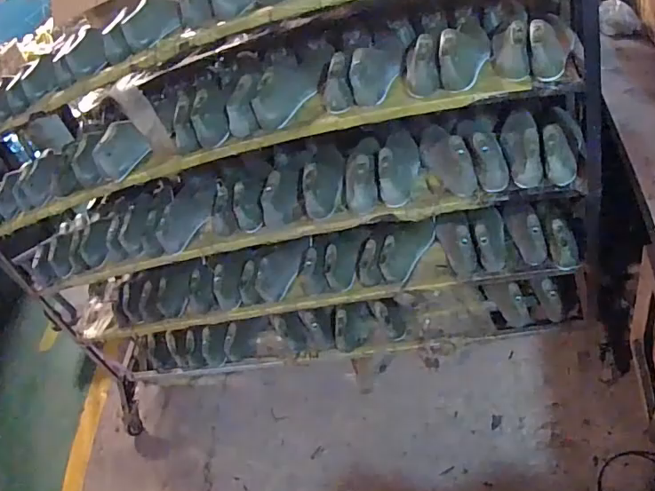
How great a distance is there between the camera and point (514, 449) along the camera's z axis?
1203mm

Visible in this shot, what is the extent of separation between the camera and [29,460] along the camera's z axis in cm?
167.6

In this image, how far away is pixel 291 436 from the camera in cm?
144.9

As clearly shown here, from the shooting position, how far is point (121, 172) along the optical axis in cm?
105.2

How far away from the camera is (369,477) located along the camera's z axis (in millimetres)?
1291

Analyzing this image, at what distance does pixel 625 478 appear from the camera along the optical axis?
3.430ft

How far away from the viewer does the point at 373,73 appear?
0.94 meters
